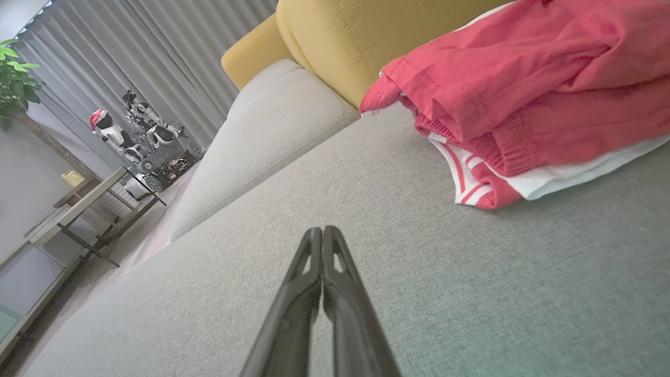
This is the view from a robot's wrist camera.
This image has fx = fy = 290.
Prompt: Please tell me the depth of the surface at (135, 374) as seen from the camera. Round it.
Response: 25 cm

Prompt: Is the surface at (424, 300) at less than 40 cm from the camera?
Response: Yes

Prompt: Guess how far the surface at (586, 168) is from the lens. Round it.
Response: 17 cm

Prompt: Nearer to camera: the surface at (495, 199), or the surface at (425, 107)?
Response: The surface at (495, 199)

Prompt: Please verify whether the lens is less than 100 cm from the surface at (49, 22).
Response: No

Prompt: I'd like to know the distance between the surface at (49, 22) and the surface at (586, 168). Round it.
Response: 434 cm

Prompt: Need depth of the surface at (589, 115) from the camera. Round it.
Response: 16 cm

